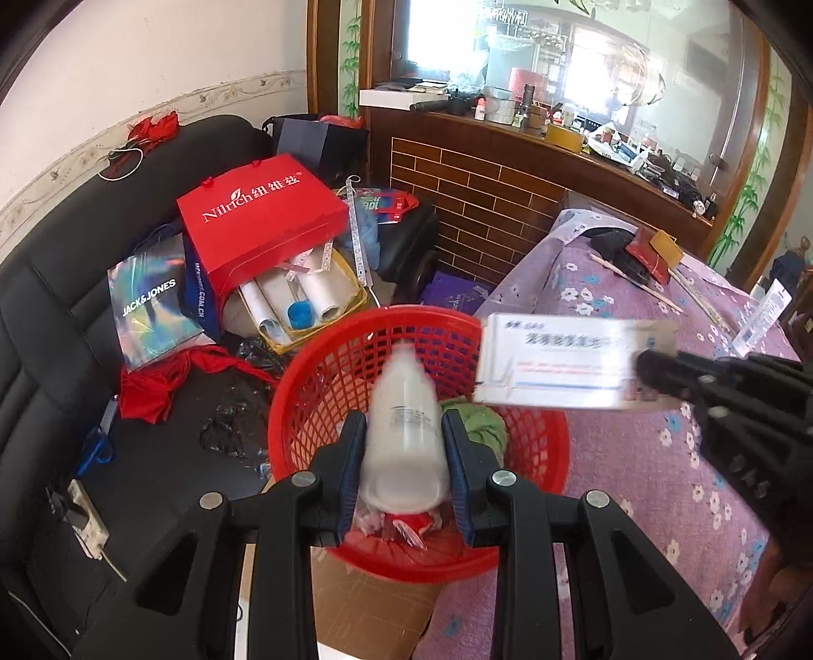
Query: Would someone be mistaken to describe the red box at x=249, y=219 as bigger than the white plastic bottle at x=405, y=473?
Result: no
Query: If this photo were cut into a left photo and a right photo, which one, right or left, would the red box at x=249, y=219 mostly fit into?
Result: left
